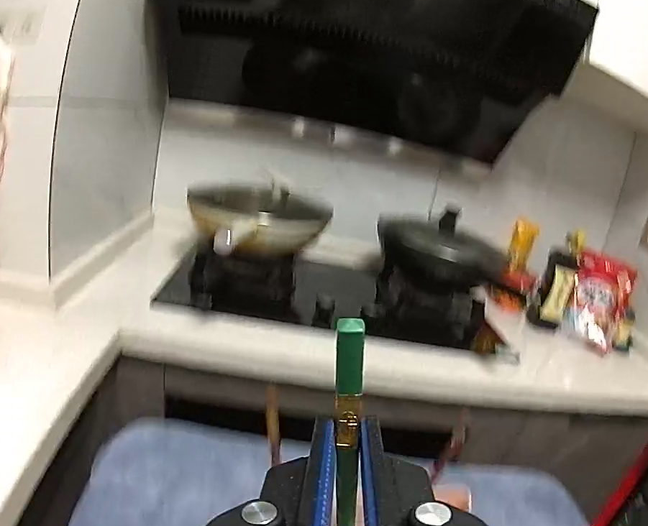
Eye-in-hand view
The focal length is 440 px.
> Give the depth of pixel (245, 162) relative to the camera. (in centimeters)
Pixel (245, 162) lies at roughly 118.9 centimeters from the camera.
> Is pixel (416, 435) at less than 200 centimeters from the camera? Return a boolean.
true
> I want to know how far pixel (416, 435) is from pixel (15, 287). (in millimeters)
The estimated distance from pixel (15, 287) to pixel (416, 435) is 798 millimeters.
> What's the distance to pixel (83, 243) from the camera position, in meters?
Along the camera's viewing axis, pixel (83, 243) is 0.778 meters out.
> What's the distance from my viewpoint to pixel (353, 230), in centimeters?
Relative to the camera, pixel (353, 230) sits at a depth of 126.6 centimeters.
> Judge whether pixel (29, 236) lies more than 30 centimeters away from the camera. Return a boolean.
true
